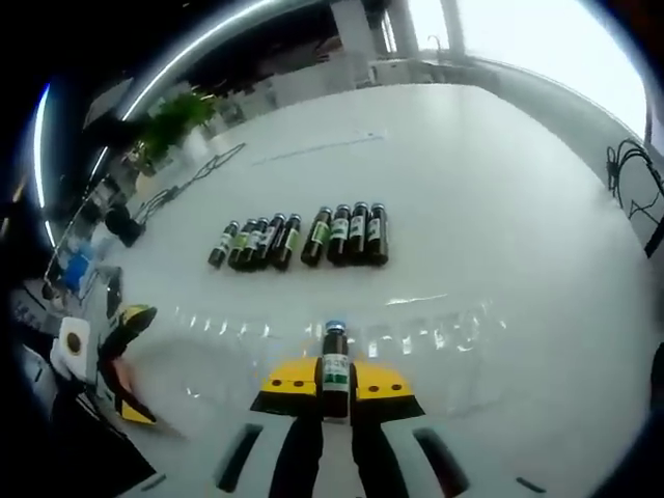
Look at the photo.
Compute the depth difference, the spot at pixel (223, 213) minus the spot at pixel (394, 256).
5.2 inches.
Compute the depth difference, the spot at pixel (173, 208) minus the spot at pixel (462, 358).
12.5 inches.
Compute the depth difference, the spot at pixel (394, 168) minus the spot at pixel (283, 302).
3.5 inches.
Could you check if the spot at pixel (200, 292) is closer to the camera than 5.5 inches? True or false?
False.
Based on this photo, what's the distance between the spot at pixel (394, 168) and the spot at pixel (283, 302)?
8.7 inches.
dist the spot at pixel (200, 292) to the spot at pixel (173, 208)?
15.3 inches.
